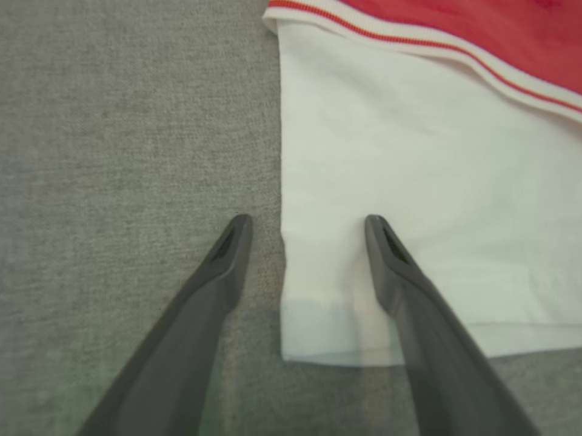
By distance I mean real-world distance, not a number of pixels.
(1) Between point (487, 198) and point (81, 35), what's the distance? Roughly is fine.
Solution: Somewhere around 6 in.
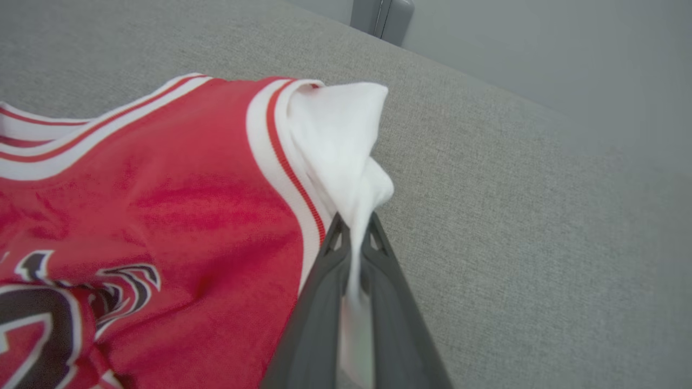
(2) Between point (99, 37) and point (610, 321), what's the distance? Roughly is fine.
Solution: Somewhere around 17 in.
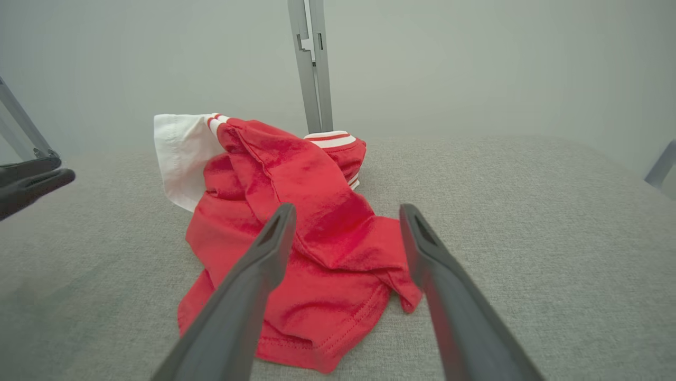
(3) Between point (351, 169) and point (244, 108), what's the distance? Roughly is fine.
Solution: Somewhere around 23 in.
